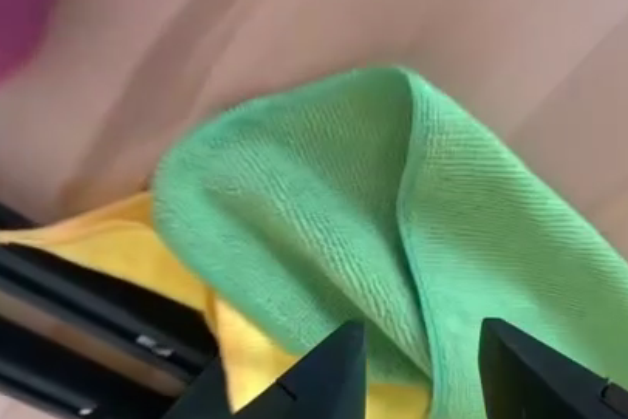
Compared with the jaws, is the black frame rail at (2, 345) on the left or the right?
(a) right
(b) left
b
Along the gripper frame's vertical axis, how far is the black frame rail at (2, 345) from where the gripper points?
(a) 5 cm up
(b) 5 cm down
b
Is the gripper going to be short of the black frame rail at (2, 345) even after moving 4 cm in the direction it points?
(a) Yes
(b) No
a
